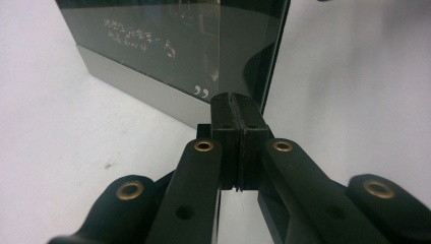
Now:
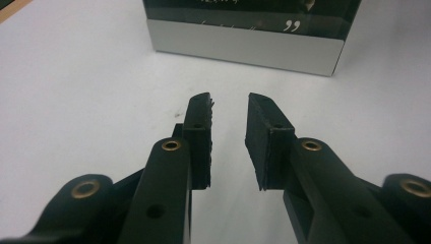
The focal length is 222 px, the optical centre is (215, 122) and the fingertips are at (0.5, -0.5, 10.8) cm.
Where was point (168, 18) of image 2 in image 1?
[92, 48]
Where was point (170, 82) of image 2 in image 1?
[101, 125]
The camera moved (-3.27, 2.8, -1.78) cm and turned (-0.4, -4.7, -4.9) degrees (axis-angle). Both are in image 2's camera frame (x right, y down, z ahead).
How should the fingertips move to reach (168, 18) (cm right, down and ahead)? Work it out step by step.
In image 1: (92, 48)
Lens distortion: small
With the camera's turn undone = (92, 48) rotated by (0.4, 4.7, 4.9) degrees = (121, 40)
Parallax in x = 121 - 168 = -47 px
Pixels from centre = 121 - 215 = -94 px
Depth = (focal length × move right - pixels from centre × move ahead) / parallax = (222 × (-3.27) - (-94) × (-1.78)) / (-47) = (-725.94 - 167.32) / (-47) = -893.26 / (-47) = 19.0 cm
Right of the camera = (x - centre x) × depth / focal length = (168 - 215) × 19.0 / 222 = -4.0 cm
Down from the camera = (y - centre y) × depth / focal length = (18 - 122) × 19.0 / 222 = -8.9 cm
From the fingertips = (right, down, depth) - fingertips = (-4.0, -8.9, 19.0) - (0.5, -0.5, 10.8) = (-4.5, -8.4, 8.2) cm
Would the fingertips close on that exact spot? no
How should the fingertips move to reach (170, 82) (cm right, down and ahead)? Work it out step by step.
In image 1: (101, 125)
Lens distortion: small
With the camera's turn undone = (101, 125) rotated by (0.4, 4.7, 4.9) degrees = (123, 115)
Parallax in x = 123 - 170 = -47 px
Pixels from centre = 123 - 215 = -92 px
Depth = (focal length × move right - pixels from centre × move ahead) / parallax = (222 × (-3.27) - (-92) × (-1.78)) / (-47) = (-725.94 - 163.76) / (-47) = -889.7 / (-47) = 18.9 cm
Right of the camera = (x - centre x) × depth / focal length = (170 - 215) × 18.9 / 222 = -3.8 cm
Down from the camera = (y - centre y) × depth / focal length = (82 - 122) × 18.9 / 222 = -3.4 cm
From the fingertips = (right, down, depth) - fingertips = (-3.8, -3.4, 18.9) - (0.5, -0.5, 10.8) = (-4.3, -2.9, 8.1) cm
Would the fingertips close on that exact spot? no
